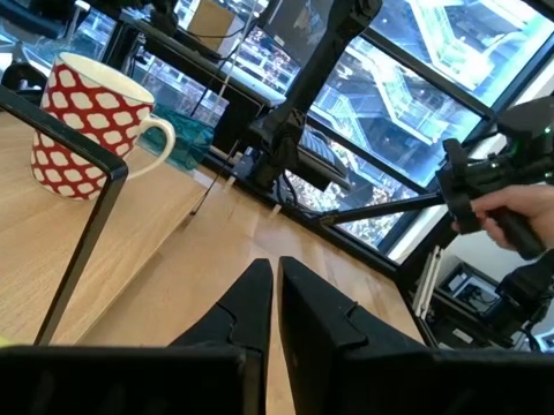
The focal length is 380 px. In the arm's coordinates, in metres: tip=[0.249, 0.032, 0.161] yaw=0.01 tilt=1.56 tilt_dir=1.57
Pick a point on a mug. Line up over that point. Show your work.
Mug: at (94, 98)
Going straight down, the gripper lands: below the image
Offset right in the image ≈ -0.118 m
Offset up in the image ≈ 0.181 m
Image right, in the arm's axes = (cos(yaw), sin(yaw)) = (cos(0.01), sin(0.01)) = (1.000, 0.010)
Image up, in the arm's axes = (-sin(yaw), cos(yaw)) = (-0.010, 1.000)
Move = offset right · image right + offset up · image up = -0.118 · (1.000, 0.010) + 0.181 · (-0.010, 1.000) = (-0.120, 0.180) m
New position = tip + move = (0.249, 0.032) + (-0.120, 0.180) = (0.129, 0.212) m
Length of the move = √((-0.120)² + 0.180²) = 0.216 m
Already lined up (within 0.02 m)? 0.216 ≥ 0.02, so no
